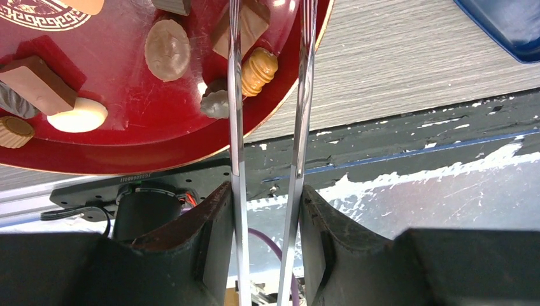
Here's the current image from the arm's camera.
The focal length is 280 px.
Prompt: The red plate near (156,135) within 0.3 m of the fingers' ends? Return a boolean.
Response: True

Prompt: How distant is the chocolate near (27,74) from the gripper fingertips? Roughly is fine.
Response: ~0.15 m.

